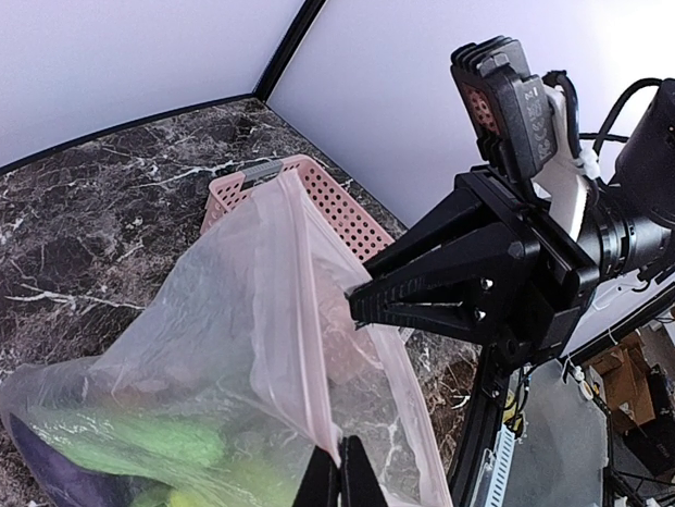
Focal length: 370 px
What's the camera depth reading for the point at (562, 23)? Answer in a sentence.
In this image, the depth of the point at (562, 23) is roughly 51.4 cm.
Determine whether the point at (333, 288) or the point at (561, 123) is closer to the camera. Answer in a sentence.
Measured from the camera, the closer of the point at (333, 288) and the point at (561, 123) is the point at (561, 123).
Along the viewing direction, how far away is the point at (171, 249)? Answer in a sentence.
The camera's distance to the point at (171, 249) comes out to 43.1 cm.
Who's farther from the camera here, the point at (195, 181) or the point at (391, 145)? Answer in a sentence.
Ranking the point at (195, 181) and the point at (391, 145) by depth, the farther comes out as the point at (391, 145).
